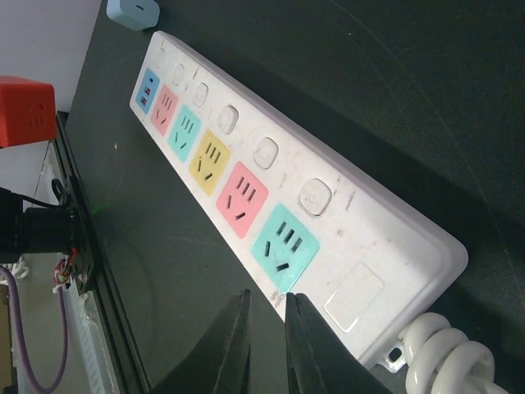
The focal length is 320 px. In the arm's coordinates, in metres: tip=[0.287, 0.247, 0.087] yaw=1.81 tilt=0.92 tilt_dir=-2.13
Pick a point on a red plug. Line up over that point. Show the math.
Red plug: at (28, 112)
Spot straight below the gripper: (351, 292)
Gap right in the image: about -0.301 m
Gap up in the image: about 0.149 m
Image right, in the arm's axes = (cos(yaw), sin(yaw)) = (cos(1.81), sin(1.81)) = (-0.237, 0.972)
Image up, in the arm's axes = (-sin(yaw), cos(yaw)) = (-0.972, -0.237)
Move = gap right * image right + gap up * image up = -0.301 * (-0.237, 0.972) + 0.149 * (-0.972, -0.237) = (-0.073, -0.328) m
New position = tip + move = (0.287, 0.247) + (-0.073, -0.328) = (0.214, -0.081) m
Length of the move = sqrt((-0.073)^2 + (-0.328)^2) = 0.336 m
Lined up to begin with (within 0.02 m)? 0.336 >= 0.02, so no
